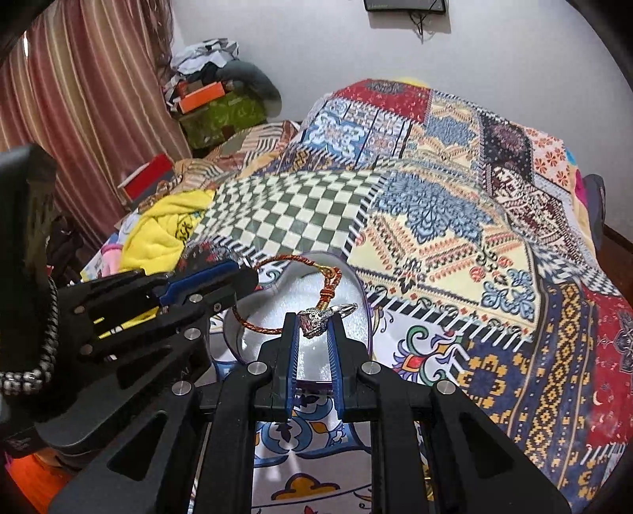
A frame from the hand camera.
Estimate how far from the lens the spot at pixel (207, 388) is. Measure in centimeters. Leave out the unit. 6.9
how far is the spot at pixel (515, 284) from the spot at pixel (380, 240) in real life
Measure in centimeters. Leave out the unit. 12.5
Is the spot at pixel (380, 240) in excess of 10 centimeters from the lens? yes
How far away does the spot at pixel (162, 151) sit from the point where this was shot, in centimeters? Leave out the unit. 139.9
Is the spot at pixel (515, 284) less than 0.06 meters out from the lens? no
